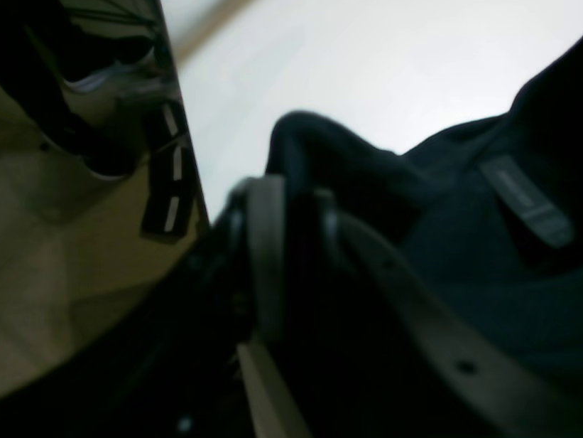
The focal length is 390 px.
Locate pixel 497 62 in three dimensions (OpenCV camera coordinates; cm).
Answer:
(12.4, -9.4, 23.7)

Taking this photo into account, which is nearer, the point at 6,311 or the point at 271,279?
the point at 271,279

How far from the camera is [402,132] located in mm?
230

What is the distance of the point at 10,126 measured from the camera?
1120 mm

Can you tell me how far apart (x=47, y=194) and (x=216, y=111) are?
3.318ft

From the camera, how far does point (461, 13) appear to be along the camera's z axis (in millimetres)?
249

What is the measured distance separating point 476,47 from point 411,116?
61mm

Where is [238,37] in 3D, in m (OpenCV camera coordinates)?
(-0.035, -0.119, 0.260)

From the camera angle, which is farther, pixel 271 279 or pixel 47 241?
pixel 47 241

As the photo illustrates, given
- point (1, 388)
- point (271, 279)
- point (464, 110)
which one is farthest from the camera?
point (1, 388)

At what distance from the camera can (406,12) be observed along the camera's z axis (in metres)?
0.25

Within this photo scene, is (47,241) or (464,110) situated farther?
(47,241)

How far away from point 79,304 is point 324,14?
95.4 cm

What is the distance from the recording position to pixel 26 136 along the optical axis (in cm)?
110.7

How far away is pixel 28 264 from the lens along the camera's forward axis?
0.99 m

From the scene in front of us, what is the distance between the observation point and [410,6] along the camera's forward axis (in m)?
0.25

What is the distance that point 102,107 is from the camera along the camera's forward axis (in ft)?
3.58

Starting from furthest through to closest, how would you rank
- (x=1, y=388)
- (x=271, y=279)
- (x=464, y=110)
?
(x=1, y=388) → (x=464, y=110) → (x=271, y=279)

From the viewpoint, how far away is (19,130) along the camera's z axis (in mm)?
1114

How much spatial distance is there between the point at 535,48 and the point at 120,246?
0.98 metres

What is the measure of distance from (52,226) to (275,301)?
111.7 centimetres

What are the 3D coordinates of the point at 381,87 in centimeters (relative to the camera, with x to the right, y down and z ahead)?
(5.5, -8.0, 23.9)

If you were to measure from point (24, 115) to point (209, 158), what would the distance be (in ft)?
3.86
